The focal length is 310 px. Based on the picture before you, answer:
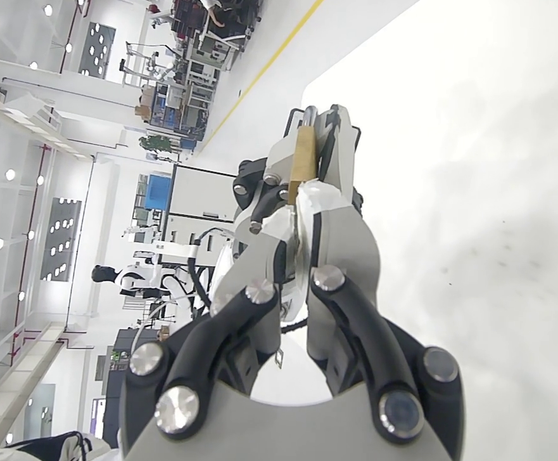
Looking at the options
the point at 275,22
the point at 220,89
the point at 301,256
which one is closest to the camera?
the point at 301,256

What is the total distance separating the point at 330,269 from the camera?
0.089 meters

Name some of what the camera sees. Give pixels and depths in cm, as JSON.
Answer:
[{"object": "small brass padlock", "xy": [304, 158], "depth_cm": 13.9}, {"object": "silver key", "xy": [299, 250], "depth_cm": 11.7}]

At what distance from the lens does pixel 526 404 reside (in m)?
0.259

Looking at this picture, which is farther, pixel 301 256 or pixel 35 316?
pixel 35 316

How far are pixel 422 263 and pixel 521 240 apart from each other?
0.115m

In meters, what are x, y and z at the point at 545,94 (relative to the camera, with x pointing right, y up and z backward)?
(0.245, 0.124, -0.253)

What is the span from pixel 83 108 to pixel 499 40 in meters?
5.688

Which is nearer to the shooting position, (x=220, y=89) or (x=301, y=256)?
(x=301, y=256)

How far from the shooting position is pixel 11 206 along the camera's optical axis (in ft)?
16.903

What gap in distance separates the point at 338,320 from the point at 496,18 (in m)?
0.398

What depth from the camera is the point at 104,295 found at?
20.536ft

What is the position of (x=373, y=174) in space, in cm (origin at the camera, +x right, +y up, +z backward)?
(15.5, 9.2, -46.9)

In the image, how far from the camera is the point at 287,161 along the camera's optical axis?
16.8 cm

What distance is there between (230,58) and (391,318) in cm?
539.4

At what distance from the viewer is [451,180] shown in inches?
13.38

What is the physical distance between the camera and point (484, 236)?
11.87 inches

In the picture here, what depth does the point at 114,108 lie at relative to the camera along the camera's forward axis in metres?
4.767
